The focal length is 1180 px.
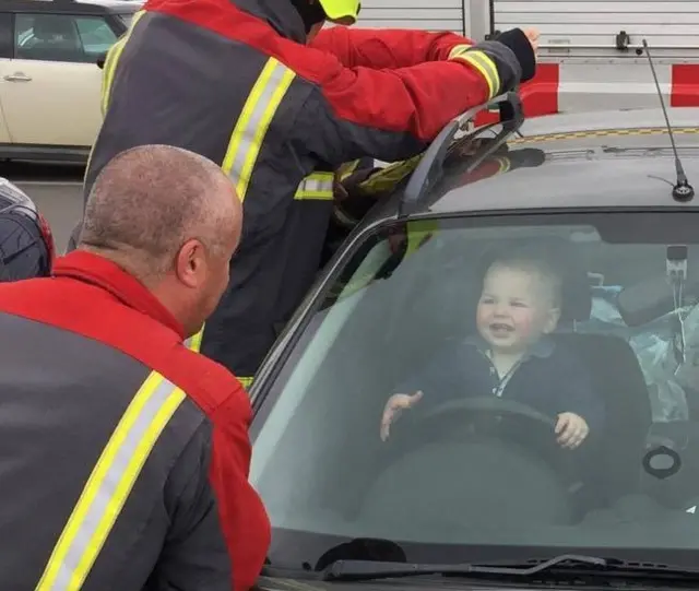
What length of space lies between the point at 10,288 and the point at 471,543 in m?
0.86

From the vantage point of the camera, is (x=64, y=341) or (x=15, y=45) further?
(x=15, y=45)

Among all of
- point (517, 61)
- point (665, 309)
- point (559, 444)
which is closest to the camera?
point (559, 444)

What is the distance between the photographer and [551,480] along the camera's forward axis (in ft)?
7.06

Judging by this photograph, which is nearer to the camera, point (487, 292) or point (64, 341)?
point (64, 341)

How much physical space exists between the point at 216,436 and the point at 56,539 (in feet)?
0.80

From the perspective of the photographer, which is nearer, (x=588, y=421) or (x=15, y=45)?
(x=588, y=421)

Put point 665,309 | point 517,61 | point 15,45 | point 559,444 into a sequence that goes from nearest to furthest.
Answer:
point 559,444 < point 665,309 < point 517,61 < point 15,45

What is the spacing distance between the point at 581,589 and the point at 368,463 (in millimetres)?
541

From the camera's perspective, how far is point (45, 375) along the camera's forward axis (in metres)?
1.52

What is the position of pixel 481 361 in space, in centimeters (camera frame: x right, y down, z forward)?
(27, 14, 246)

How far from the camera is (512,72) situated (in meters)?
3.24

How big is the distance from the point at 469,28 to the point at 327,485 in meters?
4.22

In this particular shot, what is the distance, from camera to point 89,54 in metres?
10.3

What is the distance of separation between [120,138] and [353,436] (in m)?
1.02

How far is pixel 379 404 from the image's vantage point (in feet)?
7.75

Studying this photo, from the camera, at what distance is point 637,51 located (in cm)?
580

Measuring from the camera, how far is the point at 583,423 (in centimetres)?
225

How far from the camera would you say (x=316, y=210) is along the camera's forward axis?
2.95m

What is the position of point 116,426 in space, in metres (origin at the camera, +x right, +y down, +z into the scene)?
(-0.30, 0.17, 1.50)

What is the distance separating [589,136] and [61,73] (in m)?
8.02

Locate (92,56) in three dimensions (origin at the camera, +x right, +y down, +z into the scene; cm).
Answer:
(-225, -209, 1033)

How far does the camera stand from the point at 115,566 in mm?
1518
